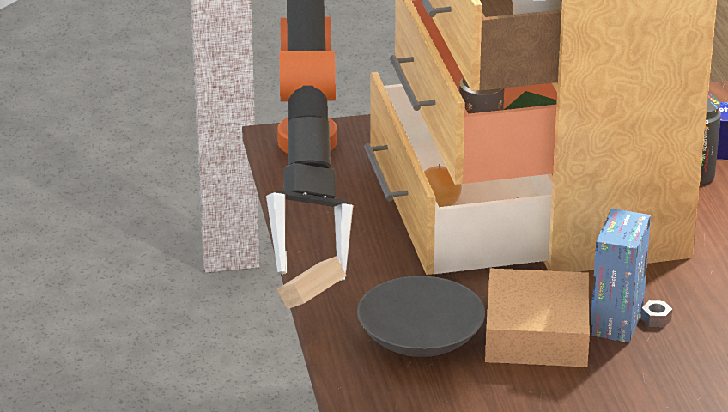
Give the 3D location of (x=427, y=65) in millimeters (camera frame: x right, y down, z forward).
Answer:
(96, -212, 3239)

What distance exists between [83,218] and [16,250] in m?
0.194

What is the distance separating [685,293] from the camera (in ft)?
10.521

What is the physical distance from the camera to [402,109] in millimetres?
3517

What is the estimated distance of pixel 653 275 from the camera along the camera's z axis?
3248 millimetres

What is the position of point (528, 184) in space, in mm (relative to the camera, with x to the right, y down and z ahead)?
(263, -35, 3444)

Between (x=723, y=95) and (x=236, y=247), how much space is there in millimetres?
1435

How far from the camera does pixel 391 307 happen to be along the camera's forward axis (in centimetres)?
314.5

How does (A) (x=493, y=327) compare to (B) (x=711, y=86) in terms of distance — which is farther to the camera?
(B) (x=711, y=86)

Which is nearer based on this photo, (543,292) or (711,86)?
(543,292)

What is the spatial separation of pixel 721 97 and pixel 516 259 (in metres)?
0.670

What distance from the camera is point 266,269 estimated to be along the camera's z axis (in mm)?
4836

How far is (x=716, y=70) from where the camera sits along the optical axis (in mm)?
5174

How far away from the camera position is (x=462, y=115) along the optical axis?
10.141 ft

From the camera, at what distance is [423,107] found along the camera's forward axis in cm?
330.3

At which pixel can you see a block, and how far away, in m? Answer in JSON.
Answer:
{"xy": [312, 282], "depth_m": 3.059}

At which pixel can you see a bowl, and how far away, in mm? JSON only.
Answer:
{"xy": [421, 315], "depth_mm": 3149}

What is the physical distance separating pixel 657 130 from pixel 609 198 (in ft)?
0.417

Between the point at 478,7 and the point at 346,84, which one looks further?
the point at 346,84
